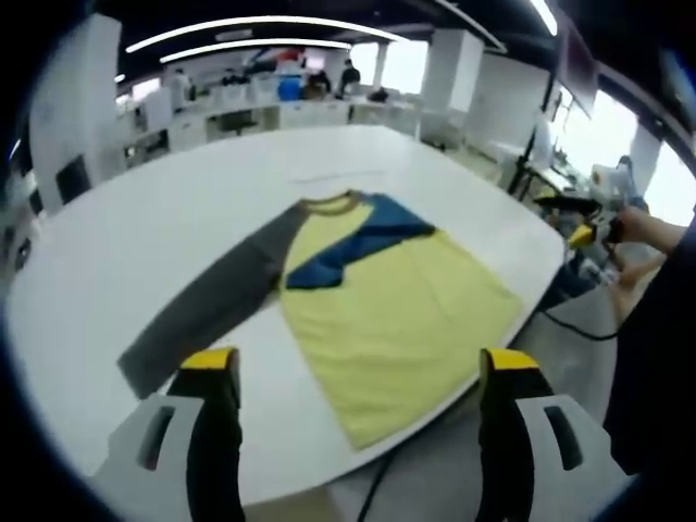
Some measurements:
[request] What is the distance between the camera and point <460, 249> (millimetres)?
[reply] Depth: 440 millimetres.
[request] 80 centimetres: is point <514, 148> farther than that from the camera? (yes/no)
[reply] yes
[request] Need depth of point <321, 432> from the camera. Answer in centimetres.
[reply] The camera is 18.9 centimetres from point <321, 432>.
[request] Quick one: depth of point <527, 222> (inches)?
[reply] 23.7 inches from the camera.
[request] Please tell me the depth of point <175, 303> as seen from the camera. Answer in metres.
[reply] Point <175, 303> sits about 0.262 metres away.
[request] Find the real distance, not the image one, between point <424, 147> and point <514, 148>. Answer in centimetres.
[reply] Estimated: 206.5 centimetres.
